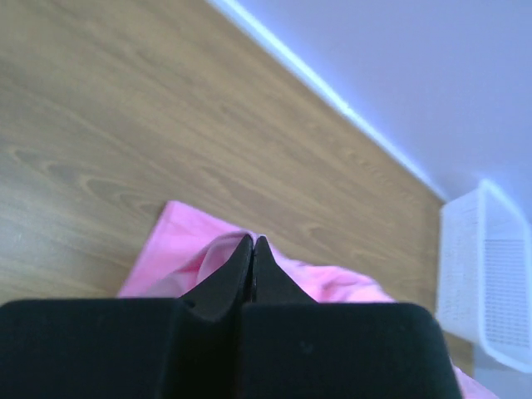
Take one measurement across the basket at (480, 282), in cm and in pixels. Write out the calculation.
True size ≈ 33.1 cm
Edges: (484, 180), (484, 350)
Size in the image = 350 − 180 = 170 px
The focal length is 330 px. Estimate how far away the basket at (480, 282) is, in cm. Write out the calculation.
Depth = focal length × true size / size in the image = 330 × 33.1 / 170 = 64.3 cm
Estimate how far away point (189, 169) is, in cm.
39.3
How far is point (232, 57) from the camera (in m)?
0.462
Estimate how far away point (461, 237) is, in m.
0.665
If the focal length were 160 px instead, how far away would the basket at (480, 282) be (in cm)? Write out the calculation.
Depth = focal length × true size / size in the image = 160 × 33.1 / 170 = 31.2 cm
